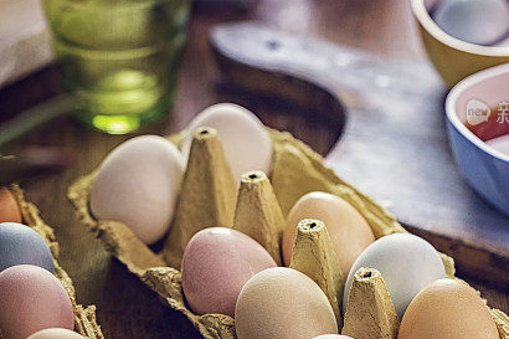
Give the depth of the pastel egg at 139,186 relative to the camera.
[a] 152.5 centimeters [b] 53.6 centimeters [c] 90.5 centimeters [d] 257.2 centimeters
c
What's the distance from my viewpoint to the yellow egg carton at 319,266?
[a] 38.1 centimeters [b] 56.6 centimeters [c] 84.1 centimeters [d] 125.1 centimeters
c
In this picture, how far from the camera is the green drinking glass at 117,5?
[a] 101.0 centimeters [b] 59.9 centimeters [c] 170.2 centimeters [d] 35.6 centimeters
a
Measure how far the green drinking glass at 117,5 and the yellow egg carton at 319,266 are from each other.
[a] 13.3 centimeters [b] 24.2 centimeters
b
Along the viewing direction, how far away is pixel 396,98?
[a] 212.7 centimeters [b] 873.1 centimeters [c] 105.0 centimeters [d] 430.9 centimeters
c
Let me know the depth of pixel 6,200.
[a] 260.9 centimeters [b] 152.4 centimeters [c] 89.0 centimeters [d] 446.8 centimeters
c
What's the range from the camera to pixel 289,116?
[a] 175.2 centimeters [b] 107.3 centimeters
b
